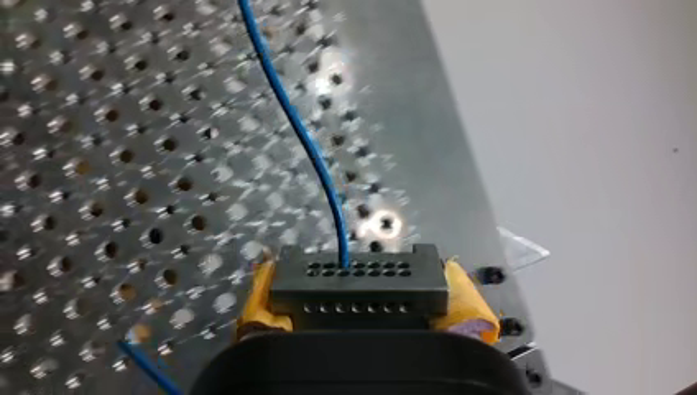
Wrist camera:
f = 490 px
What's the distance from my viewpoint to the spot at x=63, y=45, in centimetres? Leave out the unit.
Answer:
22.5
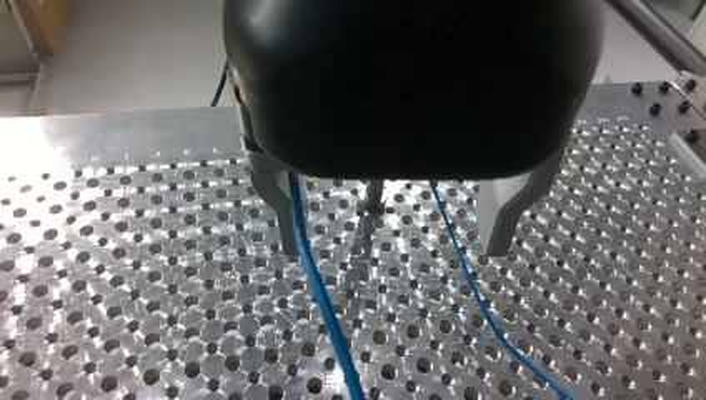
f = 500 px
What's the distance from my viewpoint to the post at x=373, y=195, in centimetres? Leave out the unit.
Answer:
33.6
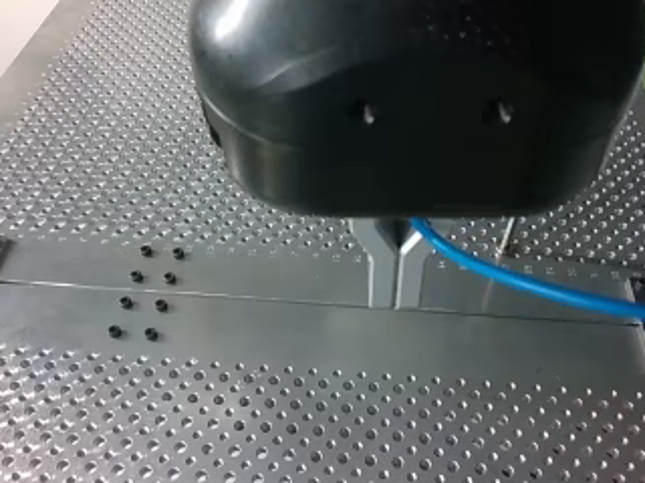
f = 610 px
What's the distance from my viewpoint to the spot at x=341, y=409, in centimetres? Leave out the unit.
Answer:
47.1
